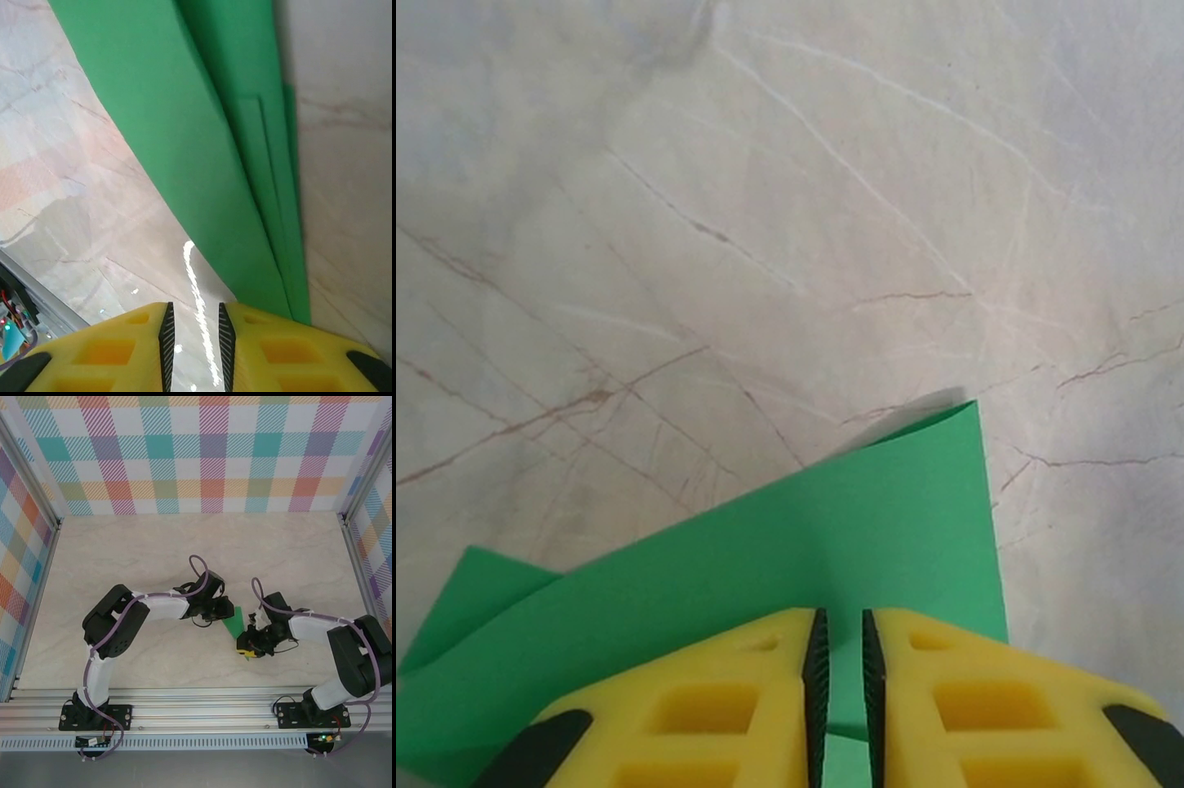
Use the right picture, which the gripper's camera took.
Q1. how much do we translate the arm in the plane perpendicular to the gripper's axis to target the paper at (815, 542)
A1. Go 4 mm left and 13 mm up.

Q2. How far ahead, along the approach direction, is the paper at (815, 542) from the gripper fingers?
A2. About 6 mm, forward only.

